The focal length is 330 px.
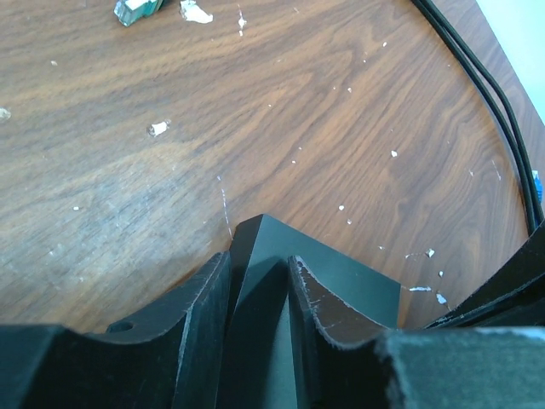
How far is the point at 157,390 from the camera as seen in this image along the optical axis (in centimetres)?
5.6

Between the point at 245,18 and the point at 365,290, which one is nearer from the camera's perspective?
the point at 365,290

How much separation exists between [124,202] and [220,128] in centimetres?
6.5

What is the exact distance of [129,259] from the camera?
0.460ft

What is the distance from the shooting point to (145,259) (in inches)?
5.67

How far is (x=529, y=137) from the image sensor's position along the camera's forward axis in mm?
455

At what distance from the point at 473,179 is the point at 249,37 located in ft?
0.85

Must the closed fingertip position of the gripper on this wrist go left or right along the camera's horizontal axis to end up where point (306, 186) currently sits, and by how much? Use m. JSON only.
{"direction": "right", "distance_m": 0.026}

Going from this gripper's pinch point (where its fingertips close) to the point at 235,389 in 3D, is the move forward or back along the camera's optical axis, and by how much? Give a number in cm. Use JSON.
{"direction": "back", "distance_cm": 2.2}

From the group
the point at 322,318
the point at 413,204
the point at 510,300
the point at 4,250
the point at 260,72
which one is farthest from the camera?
the point at 413,204

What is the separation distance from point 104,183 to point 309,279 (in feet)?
0.32

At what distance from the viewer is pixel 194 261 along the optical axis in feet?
0.51

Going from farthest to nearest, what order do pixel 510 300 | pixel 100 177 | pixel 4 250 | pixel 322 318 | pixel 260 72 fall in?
pixel 260 72, pixel 510 300, pixel 100 177, pixel 4 250, pixel 322 318

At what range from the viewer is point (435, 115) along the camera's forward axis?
319 mm

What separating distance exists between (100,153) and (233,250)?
7.3cm

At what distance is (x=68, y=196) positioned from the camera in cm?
13.3

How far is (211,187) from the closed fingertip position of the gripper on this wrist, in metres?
0.05

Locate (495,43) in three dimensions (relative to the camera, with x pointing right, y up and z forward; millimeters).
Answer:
(312, 234, 471)

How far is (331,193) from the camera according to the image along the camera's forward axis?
216 millimetres

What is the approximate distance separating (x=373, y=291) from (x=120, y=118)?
0.15m

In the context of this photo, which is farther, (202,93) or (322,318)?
(202,93)

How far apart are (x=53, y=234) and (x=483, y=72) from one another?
475 millimetres

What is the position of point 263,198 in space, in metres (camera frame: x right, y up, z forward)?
(-0.008, 0.005, 0.185)

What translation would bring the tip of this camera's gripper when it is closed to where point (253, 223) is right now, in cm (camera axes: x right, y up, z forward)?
(-0.3, 1.7, 0.9)

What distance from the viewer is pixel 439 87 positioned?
1.108 feet

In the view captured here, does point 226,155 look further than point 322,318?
Yes

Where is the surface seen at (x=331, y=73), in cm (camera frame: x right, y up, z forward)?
(4.0, 9.9, 24.5)
